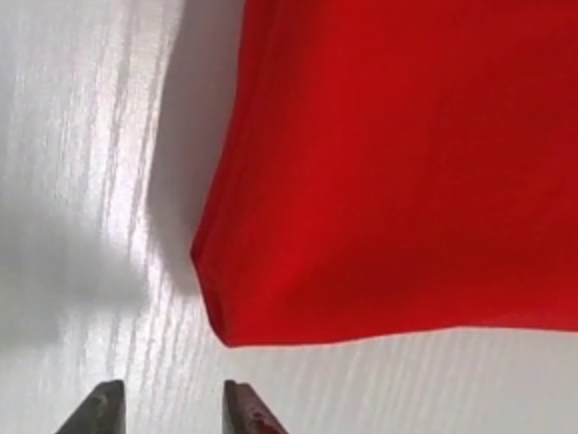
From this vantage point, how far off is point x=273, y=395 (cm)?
In this image, the depth of point x=273, y=395 is roughly 18.0 centimeters.

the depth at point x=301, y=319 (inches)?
Point x=301, y=319 is at a depth of 6.4 inches.

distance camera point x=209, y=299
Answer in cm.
Seen from the camera, point x=209, y=299 lies at a depth of 15.5 centimeters.

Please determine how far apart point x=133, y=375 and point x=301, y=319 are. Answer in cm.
The actual distance between point x=133, y=375 and point x=301, y=319 is close to 3.7 centimeters.

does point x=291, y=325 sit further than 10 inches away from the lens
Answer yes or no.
No

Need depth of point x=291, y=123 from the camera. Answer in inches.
Looking through the camera, point x=291, y=123 is about 5.9 inches away.

